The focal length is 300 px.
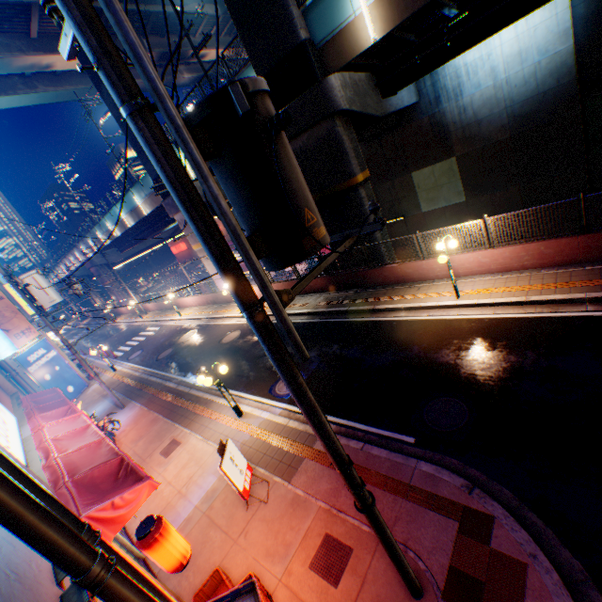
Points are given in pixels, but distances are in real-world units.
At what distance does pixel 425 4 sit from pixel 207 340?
19.0 m

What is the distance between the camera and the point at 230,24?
35.4 meters

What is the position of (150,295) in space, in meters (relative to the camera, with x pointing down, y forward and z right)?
(-0.94, 54.94, -27.55)

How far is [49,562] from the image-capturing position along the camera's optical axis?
2725 mm

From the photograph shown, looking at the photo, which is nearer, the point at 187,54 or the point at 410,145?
the point at 410,145

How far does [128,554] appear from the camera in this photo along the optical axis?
5418mm

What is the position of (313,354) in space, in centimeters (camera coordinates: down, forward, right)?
(223, 1265, 53)

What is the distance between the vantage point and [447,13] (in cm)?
1180

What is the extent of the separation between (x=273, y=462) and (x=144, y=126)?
840 cm

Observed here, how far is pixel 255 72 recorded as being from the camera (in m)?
14.3

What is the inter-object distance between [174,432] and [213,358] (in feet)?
17.7

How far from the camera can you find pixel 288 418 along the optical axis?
9.91 m

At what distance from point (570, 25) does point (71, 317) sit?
9221 centimetres

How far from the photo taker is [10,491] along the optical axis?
2094mm

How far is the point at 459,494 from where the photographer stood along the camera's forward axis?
570 centimetres

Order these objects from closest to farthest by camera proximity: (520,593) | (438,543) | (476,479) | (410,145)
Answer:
(520,593), (438,543), (476,479), (410,145)

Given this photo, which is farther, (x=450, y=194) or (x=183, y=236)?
(x=450, y=194)

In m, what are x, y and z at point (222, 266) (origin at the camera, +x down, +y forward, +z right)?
(-0.30, 2.63, -0.69)

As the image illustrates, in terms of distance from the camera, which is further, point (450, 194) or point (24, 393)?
point (450, 194)

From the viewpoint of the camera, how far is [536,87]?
15.9 m

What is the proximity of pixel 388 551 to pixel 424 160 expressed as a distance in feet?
73.6

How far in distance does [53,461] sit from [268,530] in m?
4.60

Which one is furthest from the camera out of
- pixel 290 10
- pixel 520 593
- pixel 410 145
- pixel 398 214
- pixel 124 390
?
pixel 398 214
